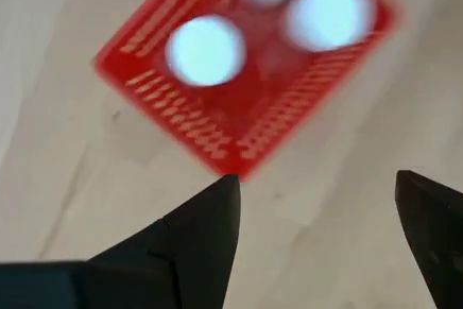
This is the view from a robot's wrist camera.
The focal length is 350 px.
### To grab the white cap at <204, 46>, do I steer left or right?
left

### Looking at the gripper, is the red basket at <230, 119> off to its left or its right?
left

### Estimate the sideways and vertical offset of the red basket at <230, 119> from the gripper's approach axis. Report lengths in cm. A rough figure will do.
left by 5, down by 3

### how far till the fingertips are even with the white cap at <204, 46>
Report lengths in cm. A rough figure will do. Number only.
10

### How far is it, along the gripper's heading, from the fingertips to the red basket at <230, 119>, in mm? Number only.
151

